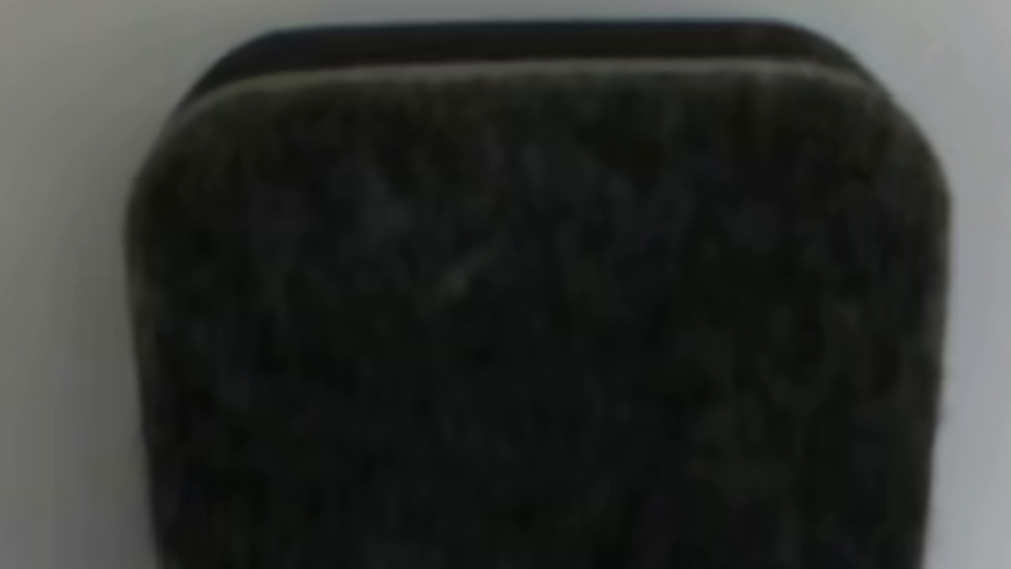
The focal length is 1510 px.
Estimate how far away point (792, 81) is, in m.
0.088
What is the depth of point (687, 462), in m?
0.094
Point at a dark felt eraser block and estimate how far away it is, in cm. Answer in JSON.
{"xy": [542, 358], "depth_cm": 9.2}
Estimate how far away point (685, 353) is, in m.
0.092
